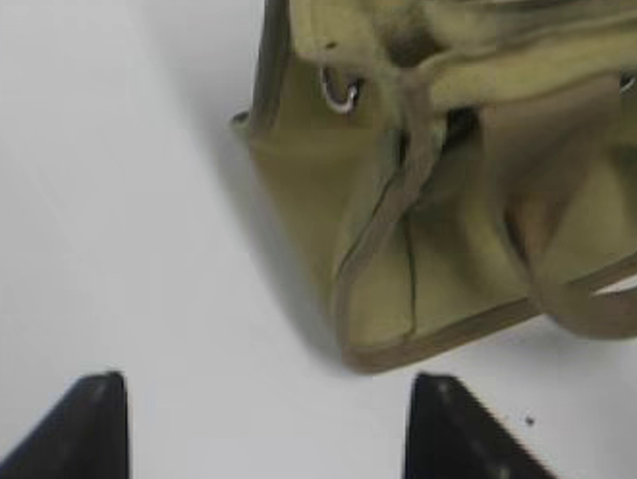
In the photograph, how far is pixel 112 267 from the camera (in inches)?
17.82

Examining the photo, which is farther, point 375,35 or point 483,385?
point 483,385

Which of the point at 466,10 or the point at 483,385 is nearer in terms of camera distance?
the point at 466,10

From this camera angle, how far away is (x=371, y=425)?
43.5 centimetres

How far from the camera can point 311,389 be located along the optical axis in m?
0.439

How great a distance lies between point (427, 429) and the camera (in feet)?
0.359

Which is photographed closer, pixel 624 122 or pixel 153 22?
pixel 624 122

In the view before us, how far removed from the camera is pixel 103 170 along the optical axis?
0.474 meters

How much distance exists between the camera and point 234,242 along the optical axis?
466mm

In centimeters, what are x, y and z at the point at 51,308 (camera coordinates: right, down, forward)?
(-12.6, 3.2, 44.1)

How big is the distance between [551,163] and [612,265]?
151mm

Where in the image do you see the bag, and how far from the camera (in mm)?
(539, 145), 314 mm

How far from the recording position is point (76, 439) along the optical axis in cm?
9.6

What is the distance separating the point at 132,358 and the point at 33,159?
0.387 feet

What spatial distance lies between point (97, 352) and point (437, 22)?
0.223 meters

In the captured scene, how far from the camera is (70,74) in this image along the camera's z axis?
1.628 ft

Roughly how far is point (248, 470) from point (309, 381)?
0.161 ft

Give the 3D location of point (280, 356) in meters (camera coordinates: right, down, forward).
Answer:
(-0.018, 0.054, 0.443)
